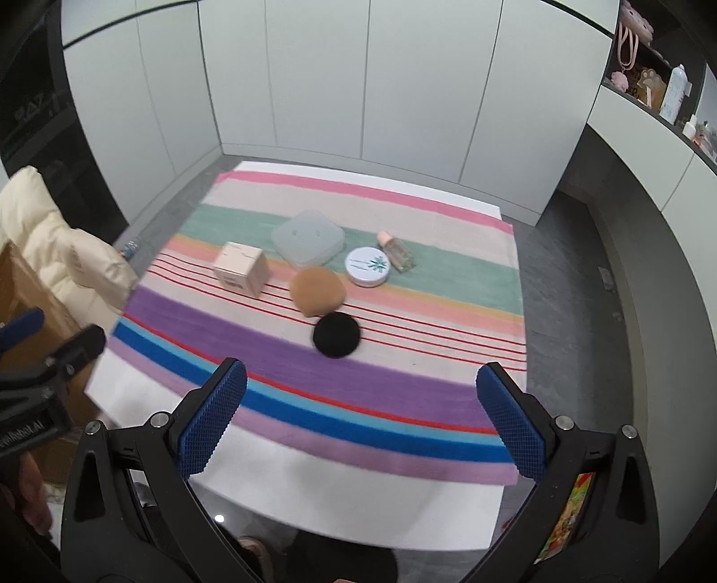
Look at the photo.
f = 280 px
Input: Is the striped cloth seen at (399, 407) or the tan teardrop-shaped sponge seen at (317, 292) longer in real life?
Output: The striped cloth.
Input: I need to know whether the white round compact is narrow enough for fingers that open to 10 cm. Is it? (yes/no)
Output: Yes.
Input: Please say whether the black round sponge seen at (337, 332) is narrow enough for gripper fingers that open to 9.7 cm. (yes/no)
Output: Yes.
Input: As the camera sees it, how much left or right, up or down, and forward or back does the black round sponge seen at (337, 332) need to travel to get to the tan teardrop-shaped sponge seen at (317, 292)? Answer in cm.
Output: Left 2.5 cm, up 4.3 cm, forward 2.7 cm.
